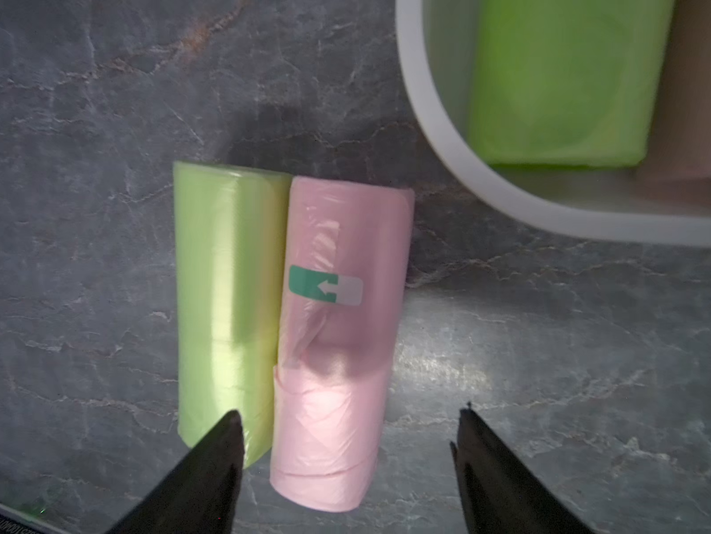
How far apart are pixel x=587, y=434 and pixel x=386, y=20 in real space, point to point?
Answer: Approx. 19.8 cm
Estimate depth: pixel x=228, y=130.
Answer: Approx. 14.6 cm
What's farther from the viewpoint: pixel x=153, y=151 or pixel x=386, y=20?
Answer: Pixel x=153, y=151
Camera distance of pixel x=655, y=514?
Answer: Approx. 15.1 cm
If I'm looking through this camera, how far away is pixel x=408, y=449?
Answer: Approx. 16.5 cm
